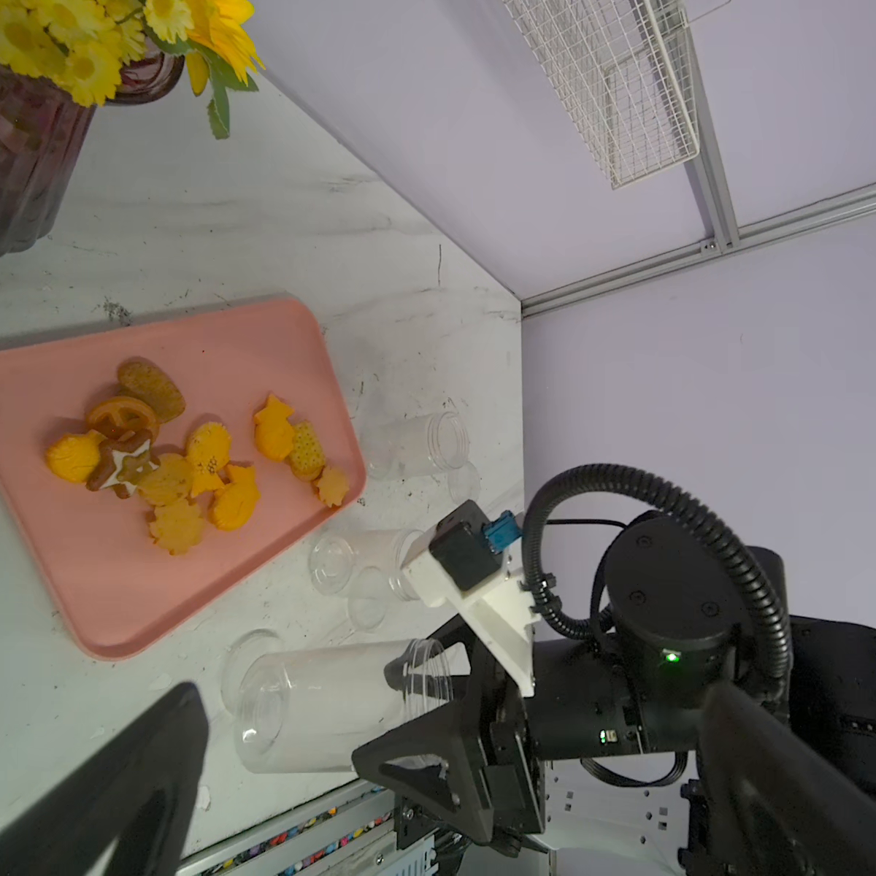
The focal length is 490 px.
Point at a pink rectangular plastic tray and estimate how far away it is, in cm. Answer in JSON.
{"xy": [240, 356], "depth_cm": 48.1}
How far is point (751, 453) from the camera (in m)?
0.790
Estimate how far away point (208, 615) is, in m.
0.428
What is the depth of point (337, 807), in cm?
51.6
